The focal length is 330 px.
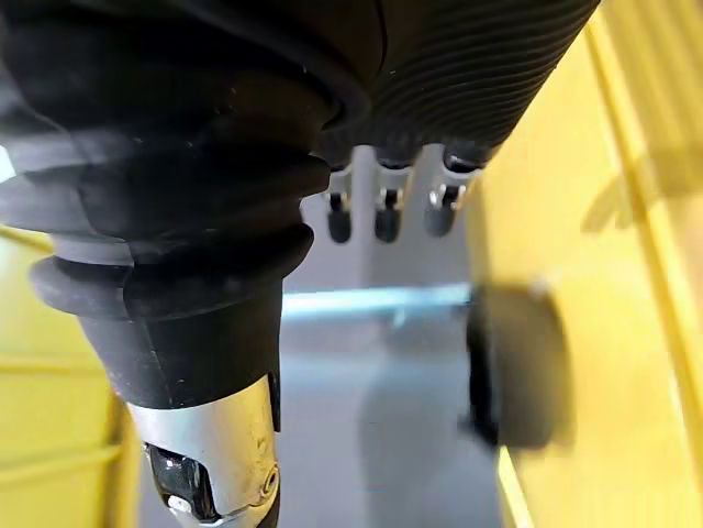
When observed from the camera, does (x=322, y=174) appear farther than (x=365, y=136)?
No

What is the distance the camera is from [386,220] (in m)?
0.185

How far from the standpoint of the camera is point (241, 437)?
84 mm

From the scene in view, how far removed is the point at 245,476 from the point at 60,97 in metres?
0.091

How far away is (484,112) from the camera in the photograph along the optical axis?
3.24 inches

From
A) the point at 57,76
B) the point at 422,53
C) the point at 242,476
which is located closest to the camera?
the point at 57,76

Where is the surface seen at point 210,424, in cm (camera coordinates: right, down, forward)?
(-3.1, 3.5, 7.9)

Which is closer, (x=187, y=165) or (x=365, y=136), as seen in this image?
(x=187, y=165)

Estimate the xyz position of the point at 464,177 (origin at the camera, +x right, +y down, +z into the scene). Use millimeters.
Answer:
(48, -40, 132)

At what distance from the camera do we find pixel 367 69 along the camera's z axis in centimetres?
6.2

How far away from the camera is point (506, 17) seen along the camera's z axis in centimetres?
6.2

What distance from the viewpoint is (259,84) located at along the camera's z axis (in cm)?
5.0

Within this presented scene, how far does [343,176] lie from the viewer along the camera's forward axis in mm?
144

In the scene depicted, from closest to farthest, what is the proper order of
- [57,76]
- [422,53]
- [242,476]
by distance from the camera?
[57,76], [422,53], [242,476]

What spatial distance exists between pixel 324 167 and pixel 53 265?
54 millimetres

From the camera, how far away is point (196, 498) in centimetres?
8.6

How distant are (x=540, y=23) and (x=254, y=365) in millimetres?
92

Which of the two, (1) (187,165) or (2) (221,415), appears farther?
(2) (221,415)

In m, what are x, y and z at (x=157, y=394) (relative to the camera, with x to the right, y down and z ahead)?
(-0.040, 0.025, 0.072)

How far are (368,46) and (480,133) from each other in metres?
0.046

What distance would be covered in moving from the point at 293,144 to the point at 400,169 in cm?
8.7

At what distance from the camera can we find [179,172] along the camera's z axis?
0.049 meters

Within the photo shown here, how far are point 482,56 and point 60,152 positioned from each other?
0.075 m
